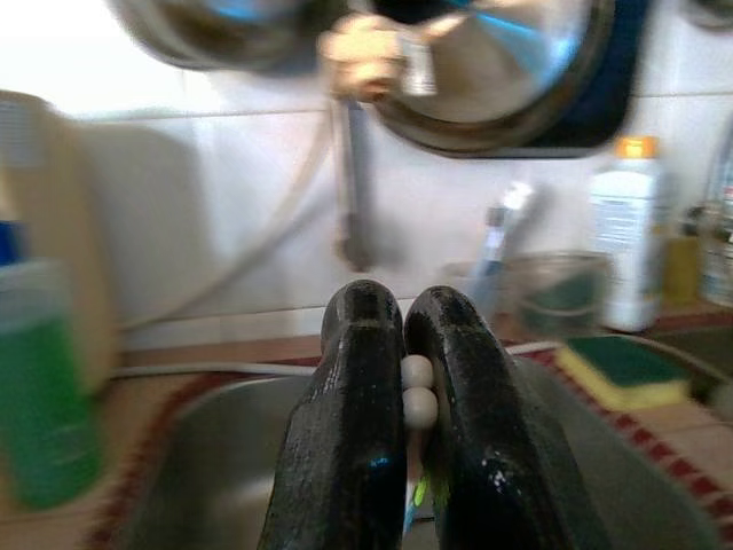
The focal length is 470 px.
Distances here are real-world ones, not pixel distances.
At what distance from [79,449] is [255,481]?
230 millimetres

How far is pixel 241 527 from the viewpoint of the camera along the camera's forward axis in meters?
0.485

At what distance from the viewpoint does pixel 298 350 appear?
0.554 m

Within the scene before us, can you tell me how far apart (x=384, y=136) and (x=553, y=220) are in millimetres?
249

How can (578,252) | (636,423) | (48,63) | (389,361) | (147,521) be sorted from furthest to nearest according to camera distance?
1. (578,252)
2. (48,63)
3. (636,423)
4. (147,521)
5. (389,361)

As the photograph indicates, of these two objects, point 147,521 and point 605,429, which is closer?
point 147,521

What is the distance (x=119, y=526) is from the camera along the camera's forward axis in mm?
311

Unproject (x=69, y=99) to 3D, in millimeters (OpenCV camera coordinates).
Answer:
(-318, -183, 484)

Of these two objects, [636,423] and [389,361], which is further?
[636,423]

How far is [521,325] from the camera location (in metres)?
0.532

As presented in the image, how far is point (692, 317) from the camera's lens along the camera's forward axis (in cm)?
59.6

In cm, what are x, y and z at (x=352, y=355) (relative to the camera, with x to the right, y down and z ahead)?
(-0.3, 1.3, 7.0)

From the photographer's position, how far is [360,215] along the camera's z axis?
55.7 centimetres

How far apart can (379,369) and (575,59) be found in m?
0.505

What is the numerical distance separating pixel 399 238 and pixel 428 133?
0.133 meters

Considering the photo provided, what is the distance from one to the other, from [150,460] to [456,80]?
18.02 inches

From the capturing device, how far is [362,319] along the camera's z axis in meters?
0.081

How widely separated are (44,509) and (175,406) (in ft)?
0.457

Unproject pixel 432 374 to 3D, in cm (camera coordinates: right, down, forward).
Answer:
(1.0, 1.7, 7.7)

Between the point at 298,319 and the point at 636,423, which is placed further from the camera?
the point at 298,319

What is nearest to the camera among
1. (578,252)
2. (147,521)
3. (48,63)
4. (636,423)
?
(147,521)

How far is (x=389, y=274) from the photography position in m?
0.584

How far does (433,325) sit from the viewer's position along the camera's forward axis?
83mm
